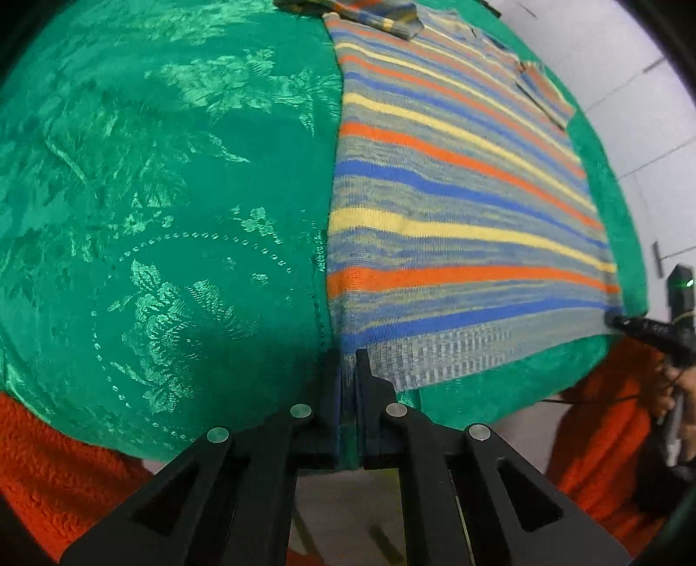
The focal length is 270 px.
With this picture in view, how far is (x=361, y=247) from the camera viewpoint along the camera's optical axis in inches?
4.52

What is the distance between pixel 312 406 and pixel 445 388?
0.077 m

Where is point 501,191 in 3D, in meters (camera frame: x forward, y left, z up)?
(0.150, -0.107, 0.066)

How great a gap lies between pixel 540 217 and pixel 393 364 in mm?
163

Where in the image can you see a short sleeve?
(546,96)

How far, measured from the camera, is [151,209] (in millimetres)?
94

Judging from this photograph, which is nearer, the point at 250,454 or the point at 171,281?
the point at 250,454

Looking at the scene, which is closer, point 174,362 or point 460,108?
point 174,362

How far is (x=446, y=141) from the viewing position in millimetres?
140

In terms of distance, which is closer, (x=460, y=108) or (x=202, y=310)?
(x=202, y=310)

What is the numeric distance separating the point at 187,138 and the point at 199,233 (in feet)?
0.171

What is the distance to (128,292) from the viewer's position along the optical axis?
0.291ft

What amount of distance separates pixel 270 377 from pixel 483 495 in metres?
0.090

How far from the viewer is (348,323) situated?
4.39 inches

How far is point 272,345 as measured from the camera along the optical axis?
107 mm

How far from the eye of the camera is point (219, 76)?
10.6 cm

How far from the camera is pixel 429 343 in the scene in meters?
0.123

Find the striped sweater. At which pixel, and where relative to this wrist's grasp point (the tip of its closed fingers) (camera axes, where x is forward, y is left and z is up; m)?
(456, 196), offset (0.007, -0.065, 0.088)

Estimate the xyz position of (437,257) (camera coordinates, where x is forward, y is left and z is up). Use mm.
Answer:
(131, -48, 16)
